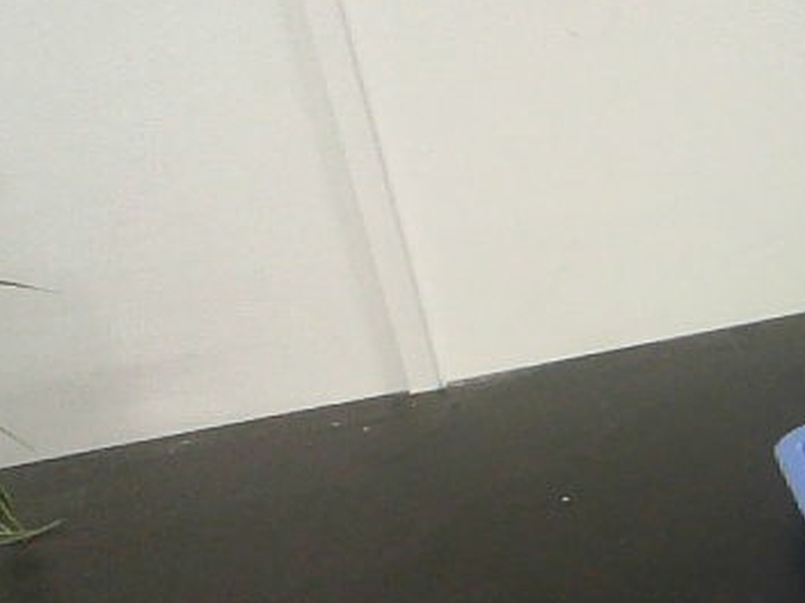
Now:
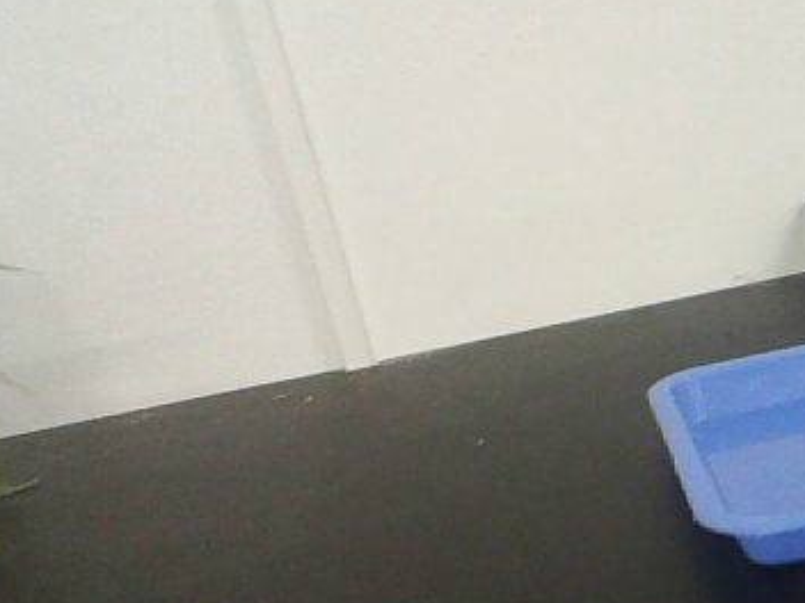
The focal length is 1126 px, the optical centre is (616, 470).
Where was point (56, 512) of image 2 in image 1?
[73, 567]
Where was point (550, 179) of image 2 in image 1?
[643, 177]
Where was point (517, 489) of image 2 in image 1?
[614, 571]
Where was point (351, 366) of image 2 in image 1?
[415, 389]
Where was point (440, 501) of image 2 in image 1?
[519, 581]
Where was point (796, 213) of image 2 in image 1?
out of view
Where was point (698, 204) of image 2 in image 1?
out of view
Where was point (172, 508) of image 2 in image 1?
[203, 570]
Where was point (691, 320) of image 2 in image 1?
out of view
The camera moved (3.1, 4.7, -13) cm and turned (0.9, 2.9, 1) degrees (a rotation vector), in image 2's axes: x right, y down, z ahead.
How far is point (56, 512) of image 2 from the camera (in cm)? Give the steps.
Same point in image 1: (73, 567)
Lens distortion: small
Without the rotation = (73, 567) rotated by (-0.9, -2.9, -1) degrees = (2, 598)
Shift in y = 598 - 512 = 86 px
Pixels from centre = 598 - 470 = 128 px
Depth = (focal length * move down - pixels from centre * move ahead) / shift = (1126 * 4.7 - 128 * (-13)) / 86 = (5292.2 - (-1664)) / 86 = 6956.2 / 86 = 80.9 cm
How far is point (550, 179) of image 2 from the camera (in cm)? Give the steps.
Same point in image 1: (643, 177)
Lens distortion: small
Without the rotation = (643, 177) rotated by (-0.9, -2.9, -1) degrees = (581, 196)
Shift in x = 581 - 550 = 31 px
Pixels from centre = 581 - 616 = -35 px
Depth = (focal length * move right - pixels from centre * move ahead) / shift = (1126 * 3.1 - (-35) * (-13)) / 31 = (3490.6 - 455) / 31 = 3035.6 / 31 = 97.9 cm
